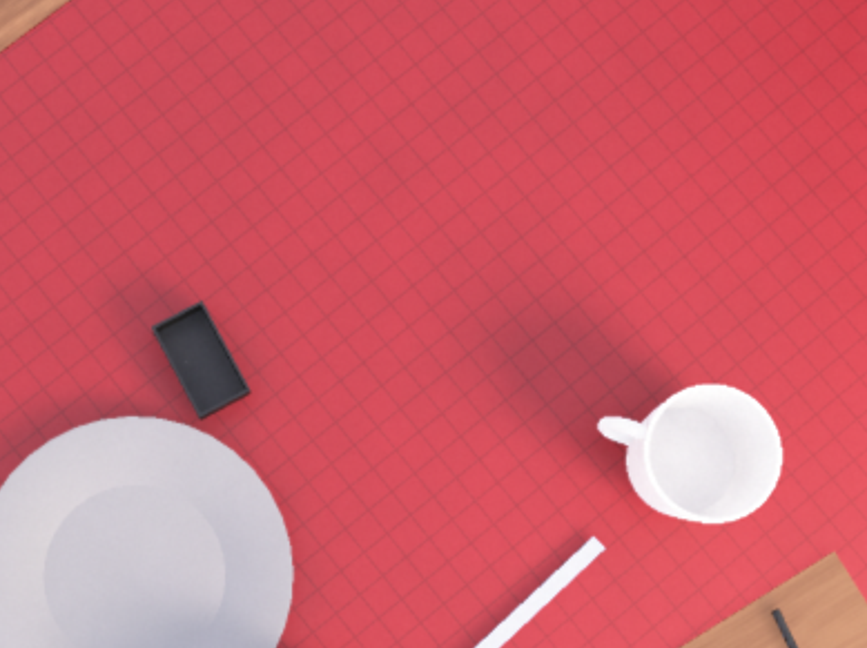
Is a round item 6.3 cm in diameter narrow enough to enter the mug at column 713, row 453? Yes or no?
Yes.
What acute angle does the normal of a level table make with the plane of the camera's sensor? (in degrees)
78
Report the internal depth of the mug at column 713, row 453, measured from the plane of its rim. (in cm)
7.4
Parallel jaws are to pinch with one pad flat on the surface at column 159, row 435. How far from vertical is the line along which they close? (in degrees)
13
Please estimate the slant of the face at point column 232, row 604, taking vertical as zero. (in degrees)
72
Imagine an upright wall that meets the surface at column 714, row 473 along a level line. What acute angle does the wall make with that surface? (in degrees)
90
